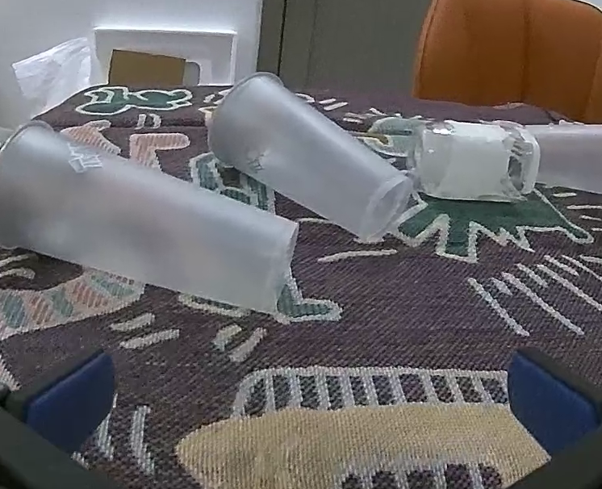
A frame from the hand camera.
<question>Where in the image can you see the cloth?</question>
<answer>(x=401, y=308)</answer>
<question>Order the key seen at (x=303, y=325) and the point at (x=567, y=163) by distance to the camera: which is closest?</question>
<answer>no key in this image</answer>
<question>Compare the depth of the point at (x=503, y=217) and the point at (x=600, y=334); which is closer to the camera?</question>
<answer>the point at (x=600, y=334)</answer>
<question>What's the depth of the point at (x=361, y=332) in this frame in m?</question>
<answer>approximately 0.341 m</answer>
